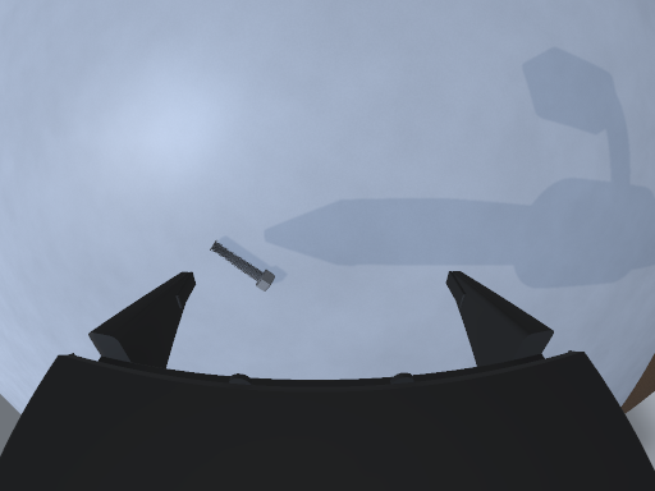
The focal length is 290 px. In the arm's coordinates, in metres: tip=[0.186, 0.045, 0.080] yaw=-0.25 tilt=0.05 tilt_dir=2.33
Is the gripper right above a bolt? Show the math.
Bolt: pixel (246, 266)
Where the gripper would land: (323, 240)
Offset right in the image ~ -0.037 m
Offset up in the image ~ -0.012 m
Image right, in the arm's axes = (cos(yaw), sin(yaw)) = (cos(-0.25), sin(-0.25)) = (0.969, -0.247)
Image up, in the arm's axes = (-sin(yaw), cos(yaw)) = (0.247, 0.969)
Move = offset right * image right + offset up * image up = -0.037 * (0.969, -0.247) + (-0.012) * (0.247, 0.969) = (-0.039, -0.002) m
Target = tip + move = (0.186, 0.045) + (-0.039, -0.002) = (0.147, 0.043) m
Length of the move = sqrt((-0.039)**2 + (-0.002)**2) = 0.039 m
Lined up (within 0.02 m)? 0.039 >= 0.02, so no
